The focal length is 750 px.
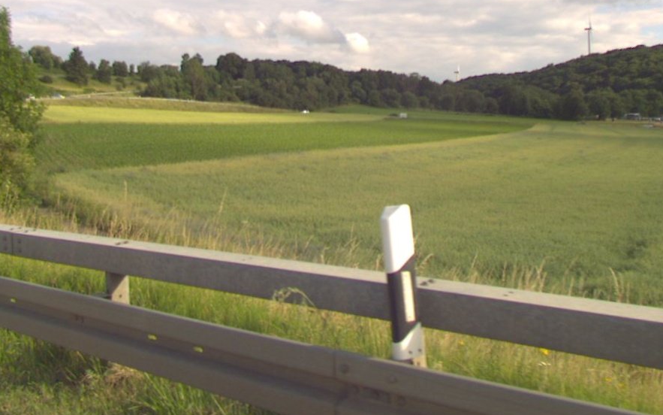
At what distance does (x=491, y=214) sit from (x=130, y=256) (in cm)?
2721

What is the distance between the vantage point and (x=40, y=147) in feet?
85.2

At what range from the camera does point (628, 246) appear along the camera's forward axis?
40.9 m

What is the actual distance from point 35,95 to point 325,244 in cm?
1659

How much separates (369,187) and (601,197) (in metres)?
19.9

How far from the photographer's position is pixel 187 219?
1696 inches

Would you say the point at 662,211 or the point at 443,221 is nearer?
the point at 443,221

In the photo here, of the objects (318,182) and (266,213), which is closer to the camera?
(266,213)

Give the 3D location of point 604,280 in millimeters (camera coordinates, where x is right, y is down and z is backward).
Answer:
(11142, 2832, -31915)

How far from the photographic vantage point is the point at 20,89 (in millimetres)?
25009

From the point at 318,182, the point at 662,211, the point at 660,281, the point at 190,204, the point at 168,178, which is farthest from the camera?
the point at 318,182

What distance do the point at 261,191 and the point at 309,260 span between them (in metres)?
25.2

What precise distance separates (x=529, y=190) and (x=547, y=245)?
3416cm

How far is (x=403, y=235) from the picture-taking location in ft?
128

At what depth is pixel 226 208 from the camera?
4876 cm

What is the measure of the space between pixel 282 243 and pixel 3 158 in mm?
14592

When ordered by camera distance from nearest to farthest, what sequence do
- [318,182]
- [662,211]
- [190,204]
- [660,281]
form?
[660,281]
[190,204]
[662,211]
[318,182]

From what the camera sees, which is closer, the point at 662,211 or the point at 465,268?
the point at 465,268

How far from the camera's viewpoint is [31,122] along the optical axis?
2626 cm

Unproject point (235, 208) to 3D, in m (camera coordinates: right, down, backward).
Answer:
(-6.25, 0.04, -48.20)

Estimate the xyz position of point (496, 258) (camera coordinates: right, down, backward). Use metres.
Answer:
(7.14, 2.11, -33.46)

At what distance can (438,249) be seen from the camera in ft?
118

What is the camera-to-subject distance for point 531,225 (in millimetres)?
46475
